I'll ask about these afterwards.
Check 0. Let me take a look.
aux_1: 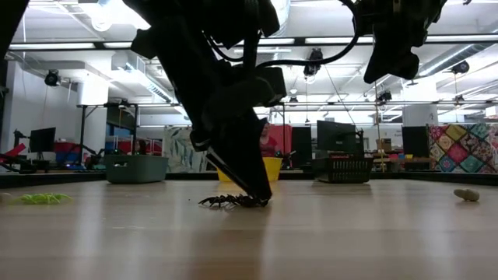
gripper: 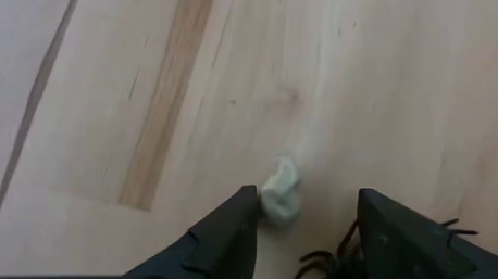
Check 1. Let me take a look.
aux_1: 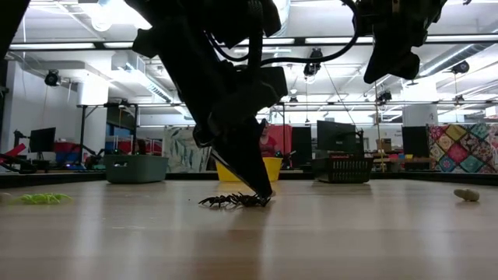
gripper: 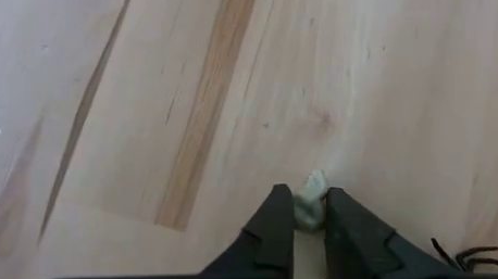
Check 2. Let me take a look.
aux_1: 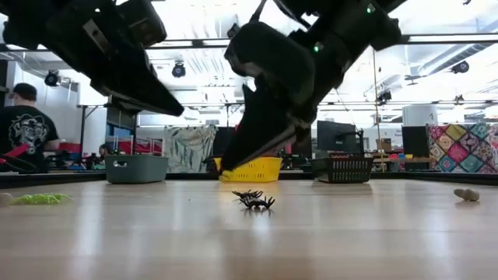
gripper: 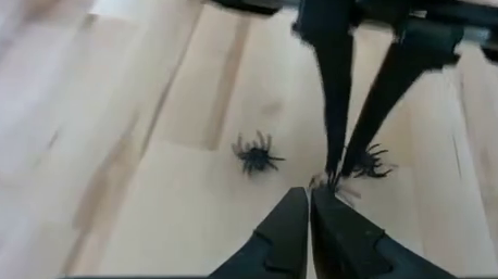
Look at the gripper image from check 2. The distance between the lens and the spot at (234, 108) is 250 mm.
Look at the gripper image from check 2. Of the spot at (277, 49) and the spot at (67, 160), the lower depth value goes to the spot at (67, 160).
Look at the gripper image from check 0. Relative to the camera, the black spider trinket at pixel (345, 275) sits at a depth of 108 mm.
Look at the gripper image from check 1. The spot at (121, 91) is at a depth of 125 mm.
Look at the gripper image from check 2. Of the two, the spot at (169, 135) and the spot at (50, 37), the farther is the spot at (50, 37).
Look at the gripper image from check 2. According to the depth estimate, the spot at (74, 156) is 220 mm from the camera.
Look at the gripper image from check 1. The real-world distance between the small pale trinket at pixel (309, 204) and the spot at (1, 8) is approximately 130 mm.
